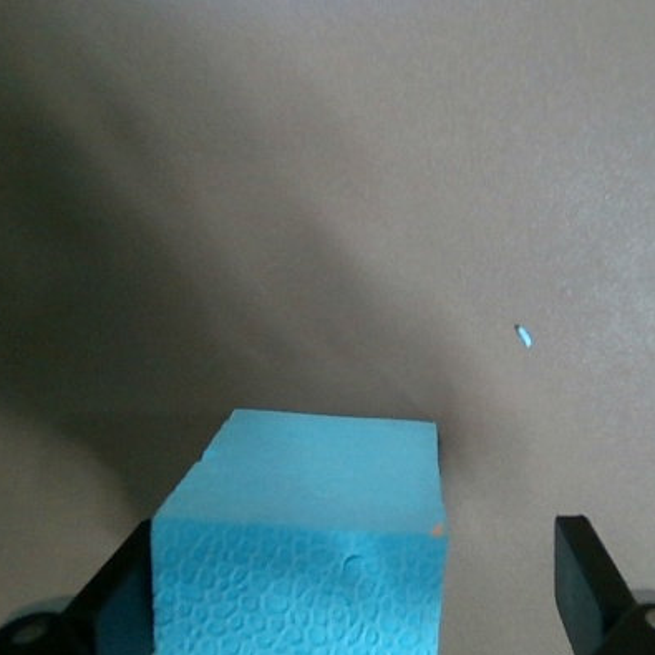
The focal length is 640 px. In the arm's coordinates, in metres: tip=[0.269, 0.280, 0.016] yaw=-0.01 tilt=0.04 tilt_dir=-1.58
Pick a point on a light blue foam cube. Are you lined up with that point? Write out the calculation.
Light blue foam cube: pixel (305, 572)
Where the gripper would land: (367, 528)
Gap right in the image ≈ -0.009 m
Gap up in the image ≈ 0.014 m, after correcting for the viewing angle (in raw pixels, the point is below the landing spot)
Image right, in the arm's axes = (cos(yaw), sin(yaw)) = (cos(-0.01), sin(-0.01)) = (1.000, -0.010)
Image up, in the arm's axes = (-sin(yaw), cos(yaw)) = (0.010, 1.000)
Move = gap right · image right + gap up · image up = -0.009 · (1.000, -0.010) + 0.014 · (0.010, 1.000) = (-0.009, 0.014) m
New position = tip + move = (0.269, 0.280) + (-0.009, 0.014) = (0.260, 0.294) m
Length of the move = √((-0.009)² + 0.014²) = 0.017 m
Lined up (within 0.02 m)? 0.017 < 0.02, so yes
